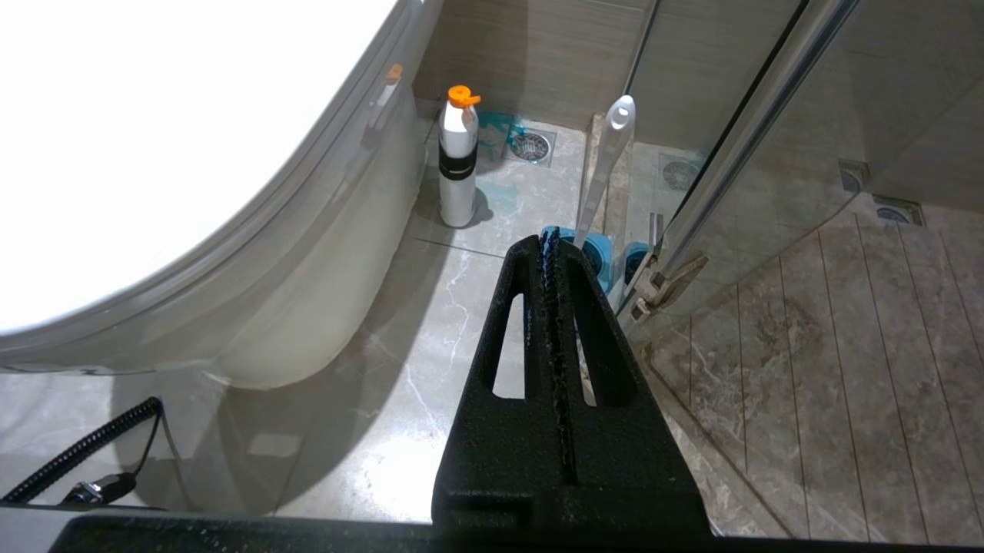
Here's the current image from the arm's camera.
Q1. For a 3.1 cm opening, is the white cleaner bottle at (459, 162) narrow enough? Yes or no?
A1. No.

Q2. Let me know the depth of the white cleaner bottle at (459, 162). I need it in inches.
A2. 27.6 in.

